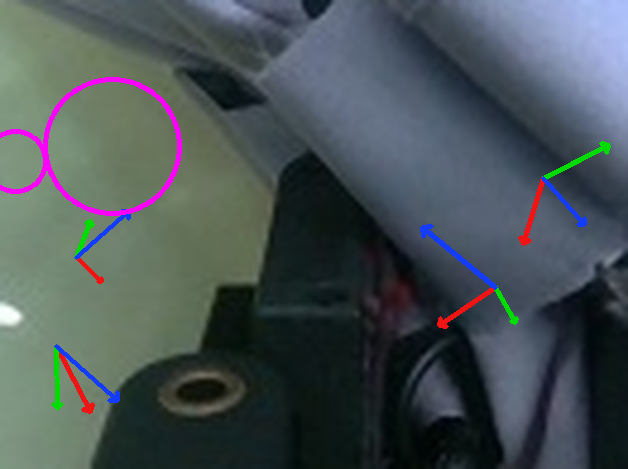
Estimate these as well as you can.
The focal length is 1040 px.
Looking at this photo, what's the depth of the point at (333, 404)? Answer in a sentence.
The point at (333, 404) has a depth from the camera of 7.8 centimetres.
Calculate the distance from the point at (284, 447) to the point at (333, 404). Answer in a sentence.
Between the point at (284, 447) and the point at (333, 404), the distance is 1.2 centimetres.
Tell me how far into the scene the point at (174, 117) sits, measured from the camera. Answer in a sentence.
From where the picture was taken, the point at (174, 117) is about 27.2 centimetres away.
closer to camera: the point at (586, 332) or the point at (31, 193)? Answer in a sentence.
Between the point at (586, 332) and the point at (31, 193), the lens is nearest to the point at (586, 332).
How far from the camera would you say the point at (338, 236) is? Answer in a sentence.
The image puts the point at (338, 236) at a depth of 8.7 centimetres.
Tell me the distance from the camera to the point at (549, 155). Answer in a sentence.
The point at (549, 155) appears at a camera distance of 8.1 centimetres.
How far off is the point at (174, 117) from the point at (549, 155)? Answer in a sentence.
A string stretched from the point at (549, 155) to the point at (174, 117) would measure 20.0 centimetres.
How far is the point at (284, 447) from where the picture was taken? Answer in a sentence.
The point at (284, 447) lies at roughly 6.7 centimetres from the camera.
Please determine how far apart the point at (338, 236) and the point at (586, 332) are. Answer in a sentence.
Going straight from the point at (338, 236) to the point at (586, 332) covers 2.3 centimetres.
